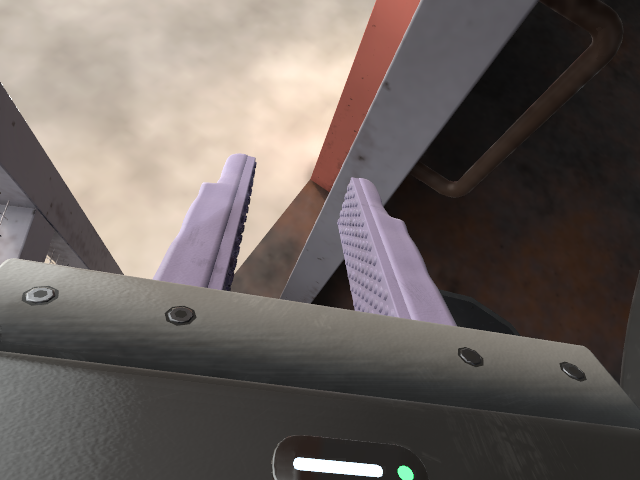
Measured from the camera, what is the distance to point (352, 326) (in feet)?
0.25

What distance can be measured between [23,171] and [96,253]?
27.1 cm

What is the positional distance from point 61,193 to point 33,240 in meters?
0.08

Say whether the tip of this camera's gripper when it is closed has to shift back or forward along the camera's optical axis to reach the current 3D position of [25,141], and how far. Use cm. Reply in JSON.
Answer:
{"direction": "forward", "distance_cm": 24.5}

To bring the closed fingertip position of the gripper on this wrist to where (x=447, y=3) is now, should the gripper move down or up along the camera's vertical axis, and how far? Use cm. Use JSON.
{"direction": "up", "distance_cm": 8.7}

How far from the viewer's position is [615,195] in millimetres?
1639

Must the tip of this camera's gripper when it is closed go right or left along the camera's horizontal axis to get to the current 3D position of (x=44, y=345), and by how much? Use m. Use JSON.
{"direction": "left", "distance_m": 0.027}

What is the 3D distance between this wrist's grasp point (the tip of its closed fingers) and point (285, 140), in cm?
126.9

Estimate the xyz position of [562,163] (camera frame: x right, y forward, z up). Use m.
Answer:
(0.947, 1.646, 0.299)

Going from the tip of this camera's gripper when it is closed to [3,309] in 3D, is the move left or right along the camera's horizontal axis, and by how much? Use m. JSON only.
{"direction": "left", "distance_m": 0.036}

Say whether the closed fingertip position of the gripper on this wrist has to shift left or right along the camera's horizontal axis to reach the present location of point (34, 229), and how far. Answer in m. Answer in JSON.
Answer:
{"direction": "left", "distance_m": 0.311}

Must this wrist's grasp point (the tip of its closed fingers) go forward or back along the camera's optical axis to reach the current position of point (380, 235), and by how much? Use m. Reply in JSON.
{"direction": "back", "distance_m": 0.048}

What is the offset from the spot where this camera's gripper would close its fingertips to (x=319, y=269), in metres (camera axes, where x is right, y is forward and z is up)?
(0.009, 0.313, -0.056)

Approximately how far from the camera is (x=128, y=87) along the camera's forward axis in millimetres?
1360

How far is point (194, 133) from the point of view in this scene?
1345 millimetres

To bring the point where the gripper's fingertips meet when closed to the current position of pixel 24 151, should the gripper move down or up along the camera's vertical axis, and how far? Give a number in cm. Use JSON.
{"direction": "up", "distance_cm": 6.9}

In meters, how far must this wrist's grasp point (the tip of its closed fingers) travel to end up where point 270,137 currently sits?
1.27

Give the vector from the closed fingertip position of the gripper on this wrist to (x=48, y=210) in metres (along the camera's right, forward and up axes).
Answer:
(-0.311, 0.314, 0.014)

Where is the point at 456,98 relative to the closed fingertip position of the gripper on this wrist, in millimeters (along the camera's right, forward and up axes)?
(83, 43, 55)

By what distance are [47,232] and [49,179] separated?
6.4 centimetres
